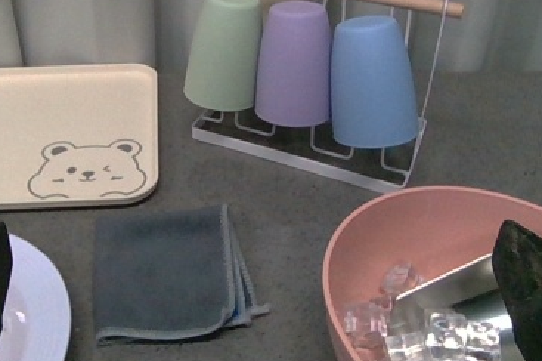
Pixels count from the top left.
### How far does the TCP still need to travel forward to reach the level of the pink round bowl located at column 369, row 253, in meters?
0.230 m forward.

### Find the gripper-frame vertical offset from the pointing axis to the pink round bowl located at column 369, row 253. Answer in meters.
0.228 m down.

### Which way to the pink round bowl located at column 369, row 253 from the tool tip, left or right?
right

